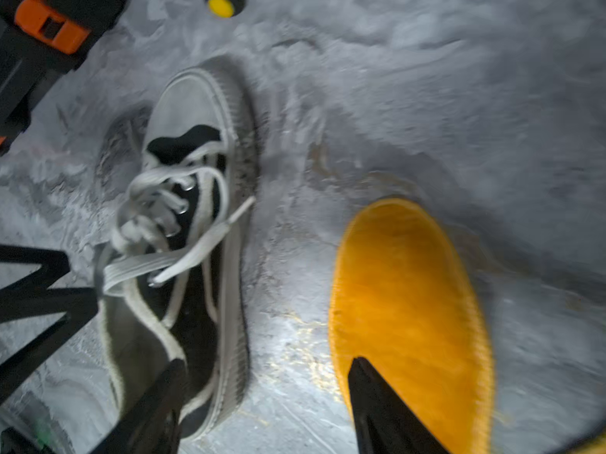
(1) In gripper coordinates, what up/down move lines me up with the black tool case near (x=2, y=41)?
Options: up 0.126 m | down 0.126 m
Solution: up 0.126 m
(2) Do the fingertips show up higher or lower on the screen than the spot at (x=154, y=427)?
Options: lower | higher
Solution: higher
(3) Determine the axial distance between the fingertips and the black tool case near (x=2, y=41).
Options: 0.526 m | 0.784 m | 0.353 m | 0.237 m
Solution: 0.237 m
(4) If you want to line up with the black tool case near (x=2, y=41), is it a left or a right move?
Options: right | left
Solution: left
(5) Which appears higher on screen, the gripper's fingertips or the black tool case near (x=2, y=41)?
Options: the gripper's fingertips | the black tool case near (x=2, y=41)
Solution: the black tool case near (x=2, y=41)
